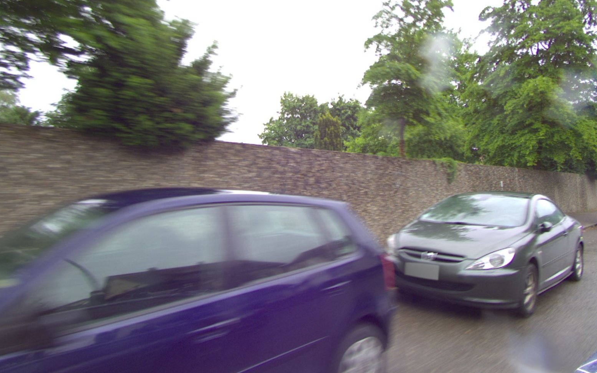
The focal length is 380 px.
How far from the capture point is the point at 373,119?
40.2 feet

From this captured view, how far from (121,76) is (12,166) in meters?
1.68

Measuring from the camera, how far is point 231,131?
255 inches

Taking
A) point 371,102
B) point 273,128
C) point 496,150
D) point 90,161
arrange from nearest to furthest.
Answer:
point 90,161, point 371,102, point 496,150, point 273,128

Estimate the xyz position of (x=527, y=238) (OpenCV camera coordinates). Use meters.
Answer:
(2.74, 0.60, 4.67)

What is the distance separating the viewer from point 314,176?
8002 millimetres

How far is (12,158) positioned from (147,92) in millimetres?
1788

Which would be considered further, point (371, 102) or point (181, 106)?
point (371, 102)

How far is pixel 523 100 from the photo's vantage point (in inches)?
661

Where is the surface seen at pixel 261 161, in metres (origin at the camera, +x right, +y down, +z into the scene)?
(-0.69, -0.44, 7.09)

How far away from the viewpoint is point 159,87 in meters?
5.40

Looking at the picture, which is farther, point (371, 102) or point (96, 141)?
point (371, 102)

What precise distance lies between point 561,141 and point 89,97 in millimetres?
19229

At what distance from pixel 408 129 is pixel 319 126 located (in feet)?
42.0

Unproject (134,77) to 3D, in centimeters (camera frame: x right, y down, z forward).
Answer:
(-205, -132, 468)

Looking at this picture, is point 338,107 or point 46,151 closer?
point 46,151

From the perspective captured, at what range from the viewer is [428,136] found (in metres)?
13.2

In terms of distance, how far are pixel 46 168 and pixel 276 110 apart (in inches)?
1710

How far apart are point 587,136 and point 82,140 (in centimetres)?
1871

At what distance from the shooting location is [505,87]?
18.2 m

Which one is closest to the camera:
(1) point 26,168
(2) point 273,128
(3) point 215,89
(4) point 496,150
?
(1) point 26,168

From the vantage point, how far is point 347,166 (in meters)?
8.77

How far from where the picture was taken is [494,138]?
60.0 feet
